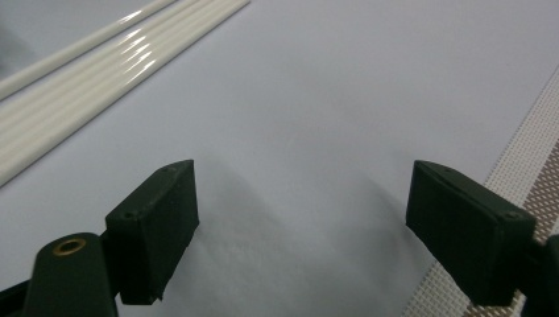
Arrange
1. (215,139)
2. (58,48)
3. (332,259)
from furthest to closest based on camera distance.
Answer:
1. (58,48)
2. (215,139)
3. (332,259)

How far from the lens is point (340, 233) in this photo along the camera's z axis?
10.5cm

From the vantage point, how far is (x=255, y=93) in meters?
0.13

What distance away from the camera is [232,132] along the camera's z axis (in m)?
0.12

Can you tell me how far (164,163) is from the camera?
11.6 centimetres

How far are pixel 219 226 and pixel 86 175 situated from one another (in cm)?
5.9

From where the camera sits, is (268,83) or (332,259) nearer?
(332,259)

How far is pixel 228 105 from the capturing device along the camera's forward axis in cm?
12.9

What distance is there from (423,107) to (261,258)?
9.7 centimetres

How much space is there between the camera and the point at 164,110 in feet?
0.42

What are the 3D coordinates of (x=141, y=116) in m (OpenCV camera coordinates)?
(-0.061, -0.018, 0.126)

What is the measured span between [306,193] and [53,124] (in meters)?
0.11

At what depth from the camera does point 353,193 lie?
11.1 centimetres

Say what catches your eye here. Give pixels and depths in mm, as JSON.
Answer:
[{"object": "sticks", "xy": [91, 62], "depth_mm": 138}]

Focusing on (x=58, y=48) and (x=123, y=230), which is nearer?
(x=123, y=230)

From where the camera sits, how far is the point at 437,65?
141 millimetres

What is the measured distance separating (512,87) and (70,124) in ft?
0.66

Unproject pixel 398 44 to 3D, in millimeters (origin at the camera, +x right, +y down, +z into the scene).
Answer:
(62, -59, 148)
